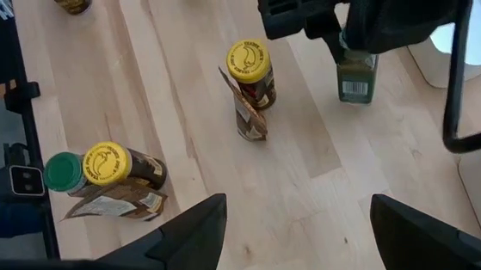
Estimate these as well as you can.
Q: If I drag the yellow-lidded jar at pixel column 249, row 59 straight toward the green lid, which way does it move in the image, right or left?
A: left
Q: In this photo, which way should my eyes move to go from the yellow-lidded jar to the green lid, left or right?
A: left
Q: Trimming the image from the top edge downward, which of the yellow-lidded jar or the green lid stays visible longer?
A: the green lid
